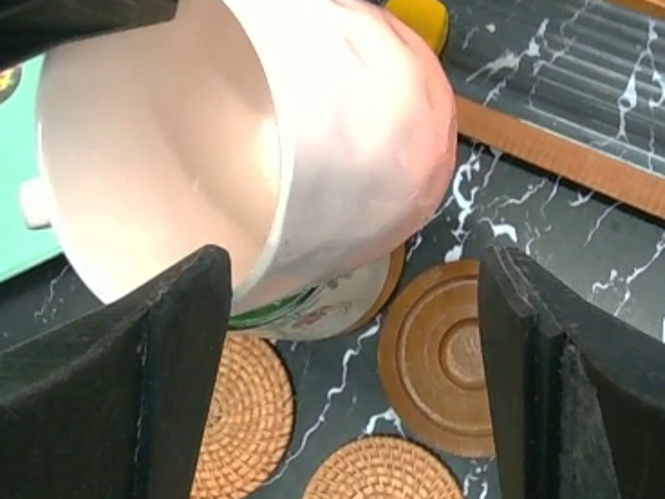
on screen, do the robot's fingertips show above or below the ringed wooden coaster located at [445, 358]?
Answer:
above
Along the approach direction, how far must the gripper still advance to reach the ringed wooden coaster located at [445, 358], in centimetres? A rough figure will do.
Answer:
10
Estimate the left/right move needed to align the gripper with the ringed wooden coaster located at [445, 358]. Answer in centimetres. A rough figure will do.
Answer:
right 4
